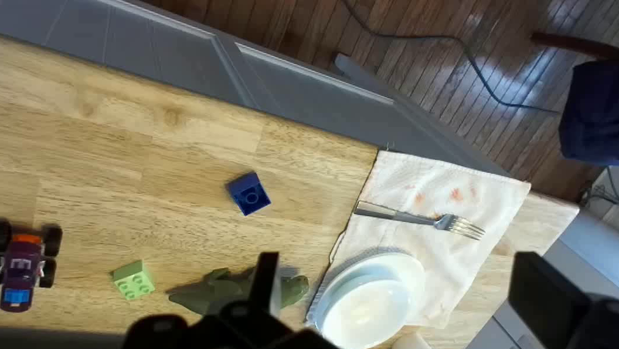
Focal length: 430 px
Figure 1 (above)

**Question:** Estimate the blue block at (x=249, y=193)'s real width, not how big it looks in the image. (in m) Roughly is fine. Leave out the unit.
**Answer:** 0.03

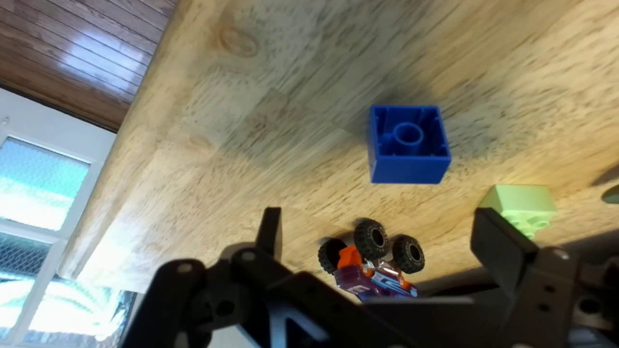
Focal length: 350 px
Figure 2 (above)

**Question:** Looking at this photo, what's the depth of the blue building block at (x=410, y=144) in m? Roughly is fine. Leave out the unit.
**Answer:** 0.15

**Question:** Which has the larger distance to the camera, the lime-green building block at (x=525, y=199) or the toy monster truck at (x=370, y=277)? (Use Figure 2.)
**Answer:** toy monster truck

